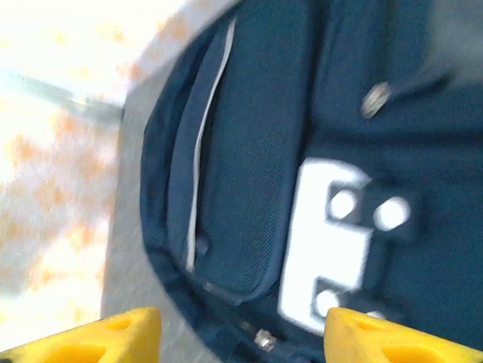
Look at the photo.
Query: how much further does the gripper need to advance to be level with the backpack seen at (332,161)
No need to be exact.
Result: 0.13 metres ahead.
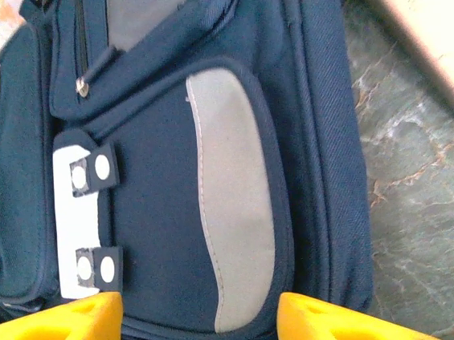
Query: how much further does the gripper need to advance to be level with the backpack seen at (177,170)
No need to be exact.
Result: 0.07 metres ahead.
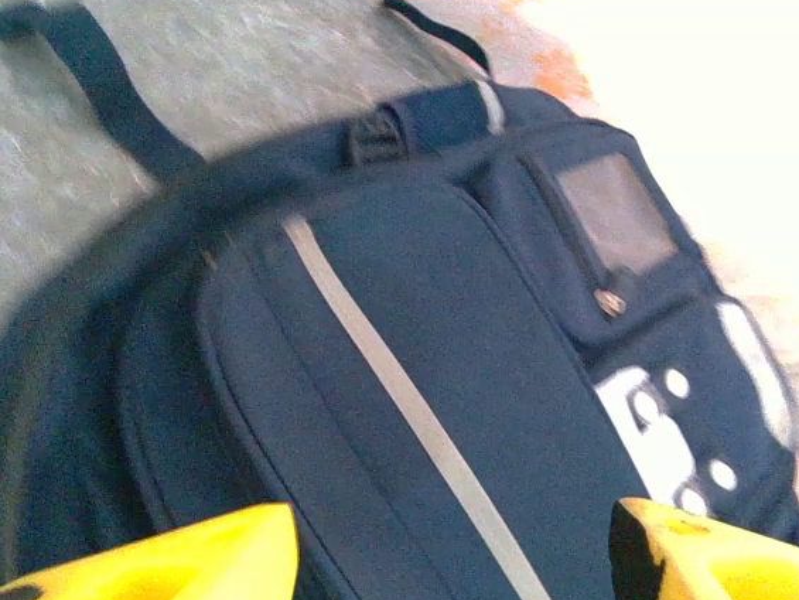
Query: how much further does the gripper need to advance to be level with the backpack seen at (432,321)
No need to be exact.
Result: 0.15 metres ahead.
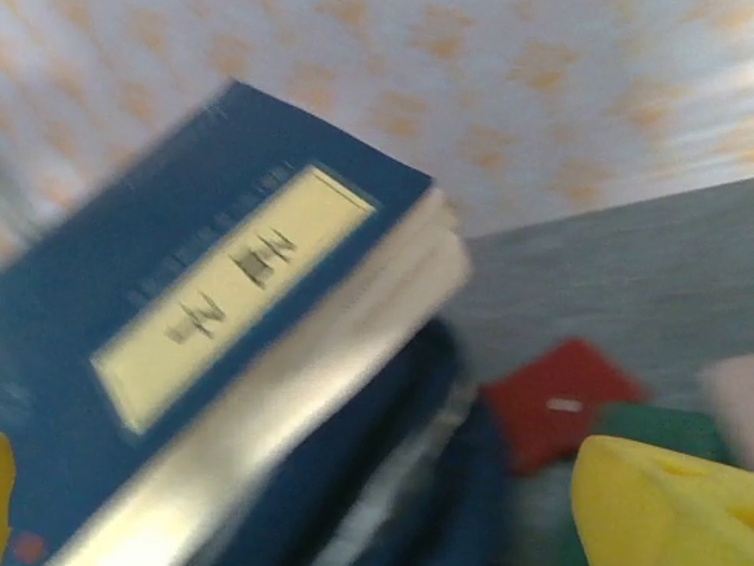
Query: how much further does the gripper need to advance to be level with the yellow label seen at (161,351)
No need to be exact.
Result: 0.08 metres ahead.
